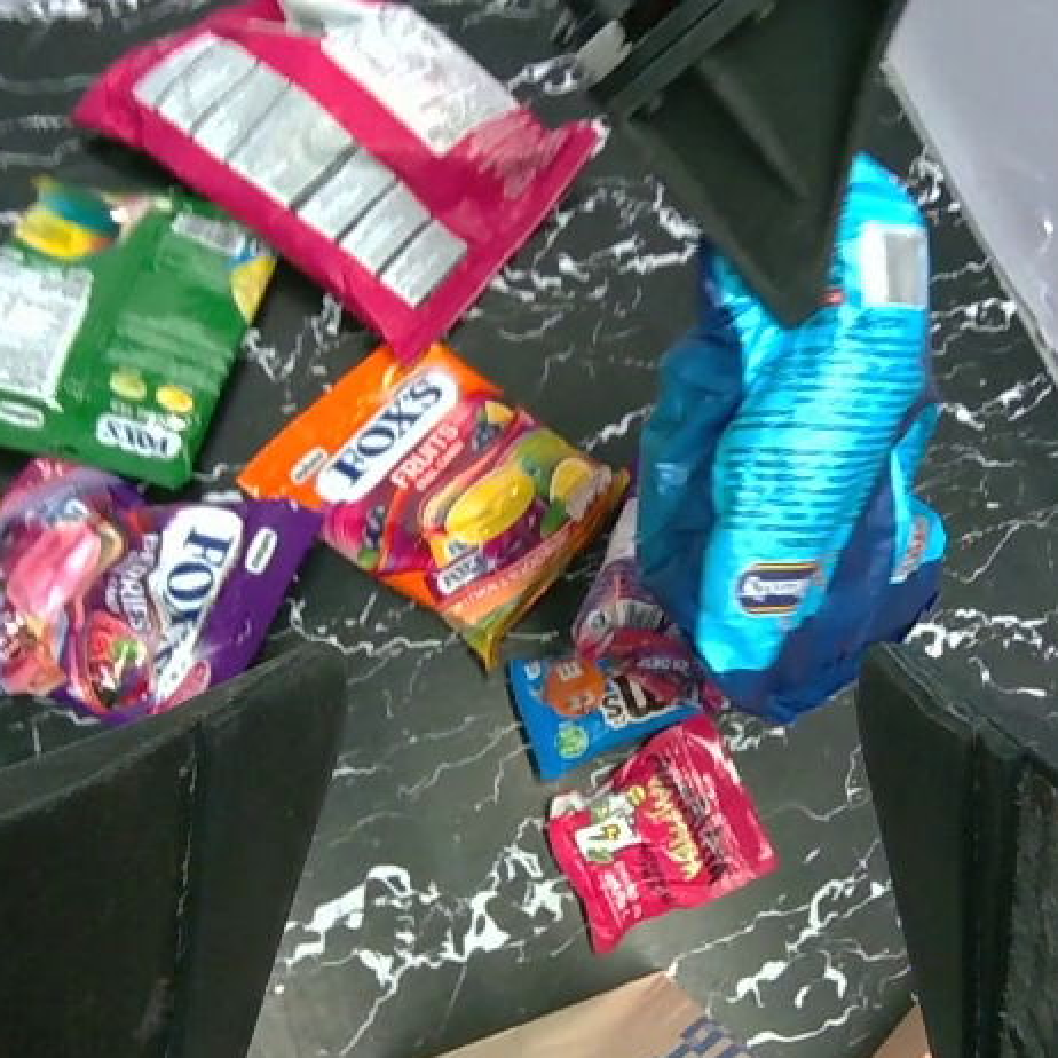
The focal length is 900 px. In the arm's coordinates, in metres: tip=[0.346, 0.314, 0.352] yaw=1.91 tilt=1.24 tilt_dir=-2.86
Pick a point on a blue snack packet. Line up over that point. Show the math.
Blue snack packet: pixel (791, 548)
Where the gripper would land: (514, 814)
Offset right in the image ≈ 0.061 m
Offset up in the image ≈ 0.050 m
Image right, in the arm's axes = (cos(yaw), sin(yaw)) = (cos(1.91), sin(1.91)) = (-0.333, 0.943)
Image up, in the arm's axes = (-sin(yaw), cos(yaw)) = (-0.943, -0.333)
Move = offset right × image right + offset up × image up = 0.061 × (-0.333, 0.943) + 0.050 × (-0.943, -0.333) = (-0.067, 0.041) m
Goal = tip + move = (0.346, 0.314) + (-0.067, 0.041) = (0.279, 0.355) m
Distance to move = √((-0.067)² + 0.041²) = 0.079 m
Lined up before moving (within 0.02 m)? 0.079 ≥ 0.02, so no
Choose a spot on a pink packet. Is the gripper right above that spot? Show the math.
Pink packet: pixel (667, 837)
Where the gripper would land: (514, 814)
Offset right in the image ≈ 0.077 m
Offset up in the image ≈ -0.012 m
Image right, in the arm's axes = (cos(yaw), sin(yaw)) = (cos(1.91), sin(1.91)) = (-0.333, 0.943)
Image up, in the arm's axes = (-sin(yaw), cos(yaw)) = (-0.943, -0.333)
Move = offset right × image right + offset up × image up = 0.077 × (-0.333, 0.943) + (-0.012) × (-0.943, -0.333) = (-0.014, 0.077) m
Goal = tip + move = (0.346, 0.314) + (-0.014, 0.077) = (0.332, 0.391) m
Distance to move = √((-0.014)² + 0.077²) = 0.078 m
Lined up (within 0.02 m)? 0.078 ≥ 0.02, so no
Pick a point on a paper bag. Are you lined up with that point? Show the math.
Paper bag: pixel (633, 1043)
Where the gripper would land: (514, 814)
Offset right in the image ≈ 0.050 m
Offset up in the image ≈ -0.097 m
Image right, in the arm's axes = (cos(yaw), sin(yaw)) = (cos(1.91), sin(1.91)) = (-0.333, 0.943)
Image up, in the arm's axes = (-sin(yaw), cos(yaw)) = (-0.943, -0.333)
Move = offset right × image right + offset up × image up = 0.050 × (-0.333, 0.943) + (-0.097) × (-0.943, -0.333) = (0.075, 0.079) m
Goal = tip + move = (0.346, 0.314) + (0.075, 0.079) = (0.421, 0.393) m
Distance to move = √(0.075² + 0.079²) = 0.109 m
Lined up (within 0.02 m)? 0.109 ≥ 0.02, so no
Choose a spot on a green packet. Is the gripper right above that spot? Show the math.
Green packet: pixel (88, 353)
Where the gripper would land: (514, 814)
Offset right in the image ≈ -0.231 m
Offset up in the image ≈ 0.227 m
Image right, in the arm's axes = (cos(yaw), sin(yaw)) = (cos(1.91), sin(1.91)) = (-0.333, 0.943)
Image up, in the arm's axes = (-sin(yaw), cos(yaw)) = (-0.943, -0.333)
Move = offset right × image right + offset up × image up = -0.231 × (-0.333, 0.943) + 0.227 × (-0.943, -0.333) = (-0.137, -0.293) m
Goal = tip + move = (0.346, 0.314) + (-0.137, -0.293) = (0.209, 0.021) m
Distance to move = √((-0.137)² + (-0.293)²) = 0.323 m
Lined up (within 0.02 m)? 0.323 ≥ 0.02, so no
